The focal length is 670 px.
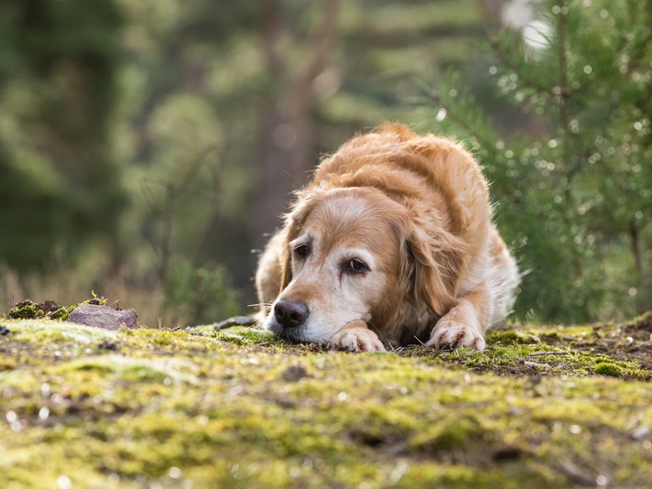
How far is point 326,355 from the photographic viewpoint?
2.96 m

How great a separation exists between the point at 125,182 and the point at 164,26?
218 inches

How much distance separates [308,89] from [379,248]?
16146 millimetres

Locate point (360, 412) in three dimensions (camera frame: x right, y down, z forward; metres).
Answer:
(0.10, 0.51, 2.05)

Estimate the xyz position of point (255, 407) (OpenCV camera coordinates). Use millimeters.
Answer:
(-217, 497, 2063)

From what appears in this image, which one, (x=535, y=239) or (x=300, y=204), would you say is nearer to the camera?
(x=300, y=204)

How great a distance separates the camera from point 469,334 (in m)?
3.59

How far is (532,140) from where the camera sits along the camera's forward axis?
610 cm

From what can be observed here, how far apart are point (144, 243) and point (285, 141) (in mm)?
7766

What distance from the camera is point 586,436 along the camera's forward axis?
1.96 metres

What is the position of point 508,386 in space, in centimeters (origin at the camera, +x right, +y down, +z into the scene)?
(67, 52, 245)

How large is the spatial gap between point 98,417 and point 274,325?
1706 millimetres

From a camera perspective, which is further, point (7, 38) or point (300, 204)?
point (7, 38)

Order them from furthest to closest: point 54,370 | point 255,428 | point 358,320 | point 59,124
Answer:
1. point 59,124
2. point 358,320
3. point 54,370
4. point 255,428

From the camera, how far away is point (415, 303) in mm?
4054

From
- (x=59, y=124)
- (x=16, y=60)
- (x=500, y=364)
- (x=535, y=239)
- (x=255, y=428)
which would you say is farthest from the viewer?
(x=59, y=124)

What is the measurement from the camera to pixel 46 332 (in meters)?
2.81

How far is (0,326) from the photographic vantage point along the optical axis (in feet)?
9.30

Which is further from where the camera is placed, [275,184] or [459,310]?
[275,184]

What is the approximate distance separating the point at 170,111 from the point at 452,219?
1732 centimetres

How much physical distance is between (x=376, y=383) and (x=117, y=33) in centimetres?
1498

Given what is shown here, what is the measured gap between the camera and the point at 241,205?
84.2 feet

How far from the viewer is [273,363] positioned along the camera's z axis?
105 inches
